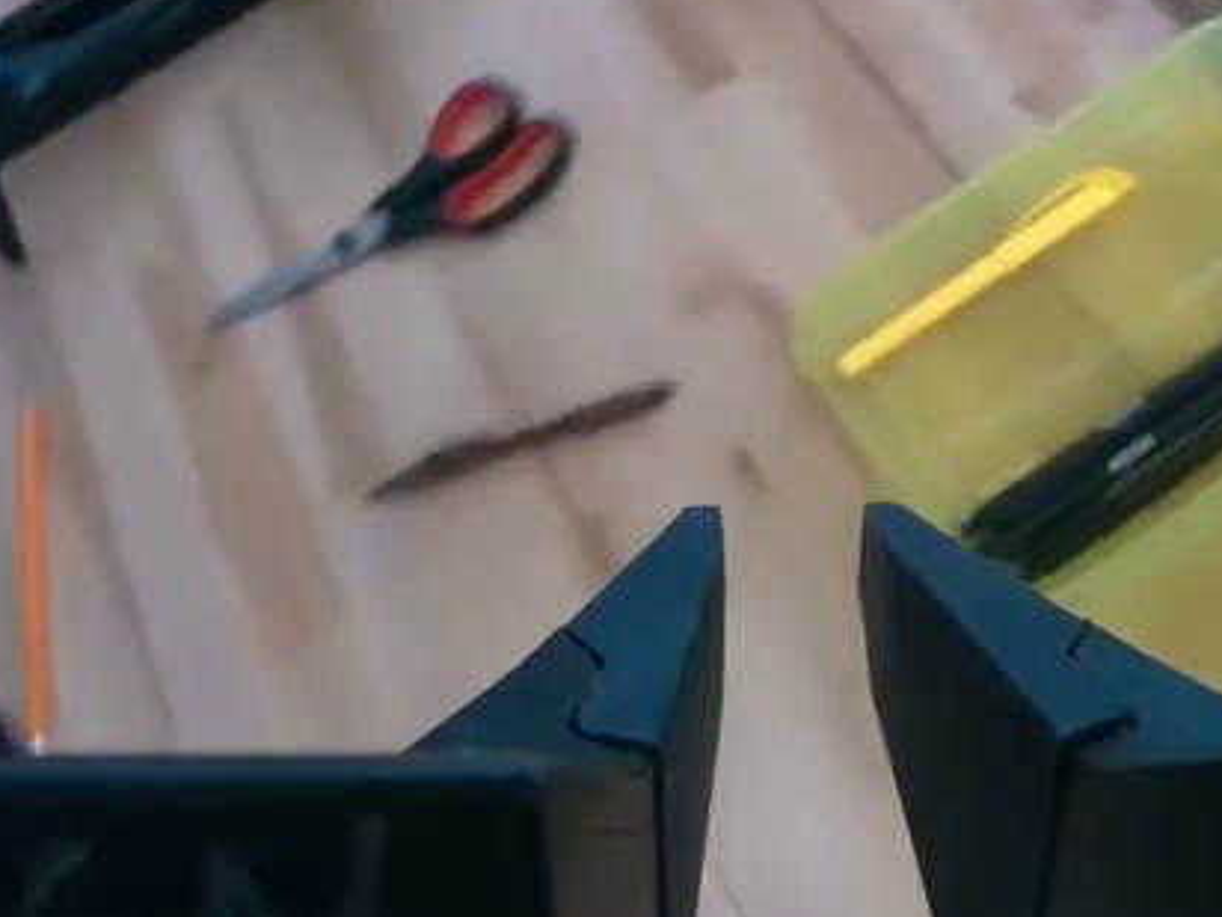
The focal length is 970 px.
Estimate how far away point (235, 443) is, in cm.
43.4
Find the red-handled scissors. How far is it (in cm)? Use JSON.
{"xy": [496, 158], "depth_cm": 44.3}
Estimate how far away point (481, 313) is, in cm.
42.9
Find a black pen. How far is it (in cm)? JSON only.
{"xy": [1084, 455], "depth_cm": 34.9}
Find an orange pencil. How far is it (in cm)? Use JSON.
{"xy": [34, 580], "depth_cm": 43.0}
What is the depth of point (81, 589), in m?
0.427
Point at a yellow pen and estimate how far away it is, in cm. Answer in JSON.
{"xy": [1095, 188], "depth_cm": 37.9}
